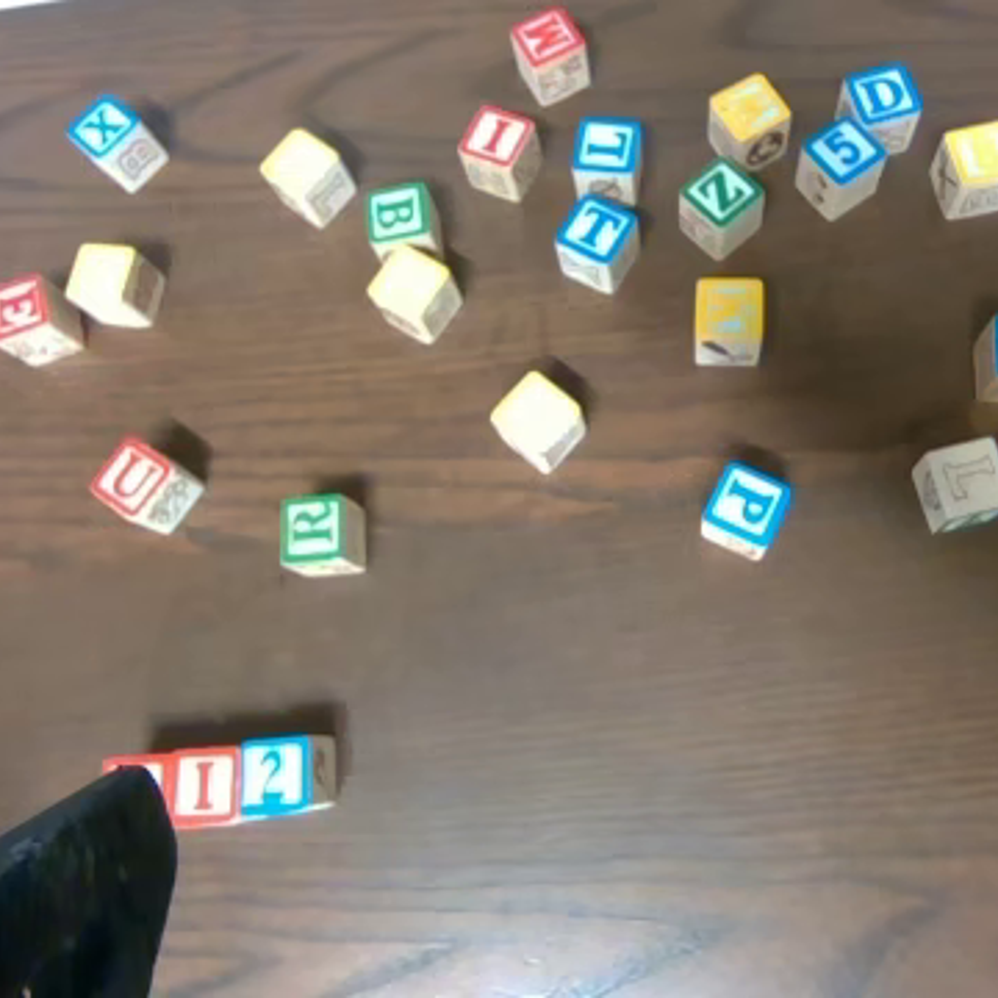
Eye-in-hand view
Q: Does the cube at 752,497 fit in 20 mm of space side to side? True or false?
A: False
Q: which is deeper the red-edged block at 209,766 or the yellow block at 752,109
A: The yellow block
